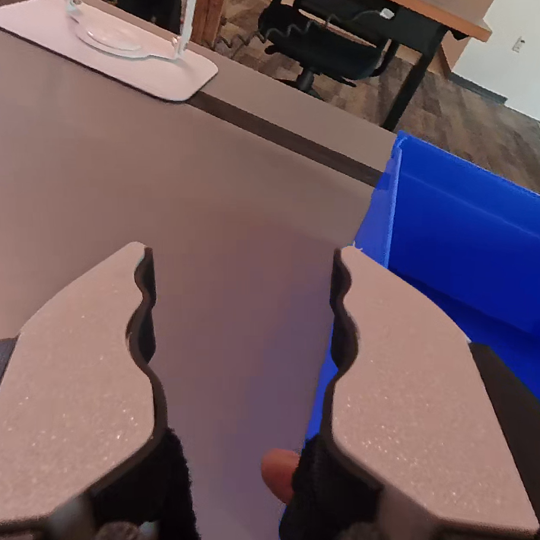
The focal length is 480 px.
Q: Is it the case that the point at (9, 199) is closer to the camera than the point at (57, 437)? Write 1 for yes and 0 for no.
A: 0
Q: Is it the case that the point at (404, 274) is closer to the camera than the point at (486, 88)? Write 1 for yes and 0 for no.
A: 1
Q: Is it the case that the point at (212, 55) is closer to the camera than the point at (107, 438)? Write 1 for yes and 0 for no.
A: 0
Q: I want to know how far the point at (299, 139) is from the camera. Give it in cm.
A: 54.3
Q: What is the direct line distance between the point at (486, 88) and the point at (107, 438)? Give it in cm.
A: 500.6
